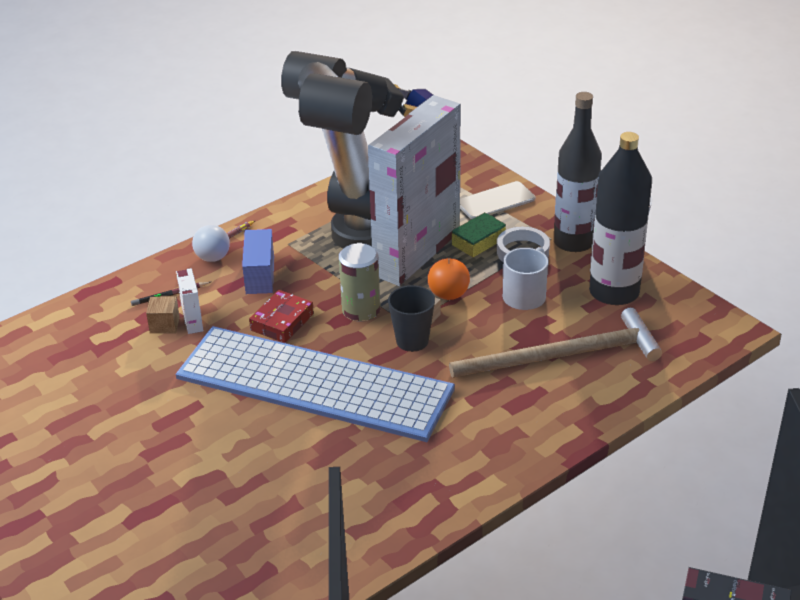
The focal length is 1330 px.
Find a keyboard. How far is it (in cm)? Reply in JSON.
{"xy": [318, 383], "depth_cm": 212.2}
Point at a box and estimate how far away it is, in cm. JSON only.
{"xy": [281, 316], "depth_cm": 224.0}
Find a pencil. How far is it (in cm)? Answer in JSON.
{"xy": [163, 294], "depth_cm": 232.7}
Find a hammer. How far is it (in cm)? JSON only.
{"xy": [565, 348], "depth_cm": 216.9}
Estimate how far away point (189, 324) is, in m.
2.240
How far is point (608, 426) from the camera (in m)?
2.054
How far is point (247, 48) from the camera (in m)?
4.518
